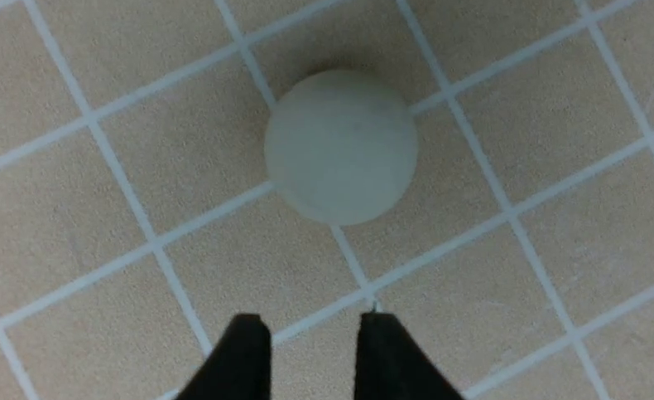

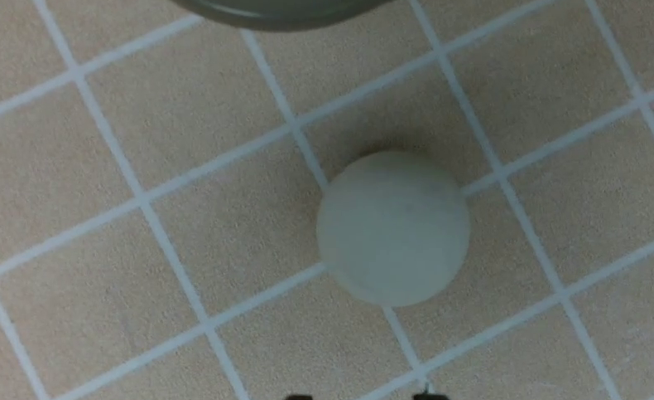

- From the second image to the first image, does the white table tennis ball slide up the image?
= yes
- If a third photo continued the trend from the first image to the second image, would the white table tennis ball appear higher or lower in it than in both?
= lower
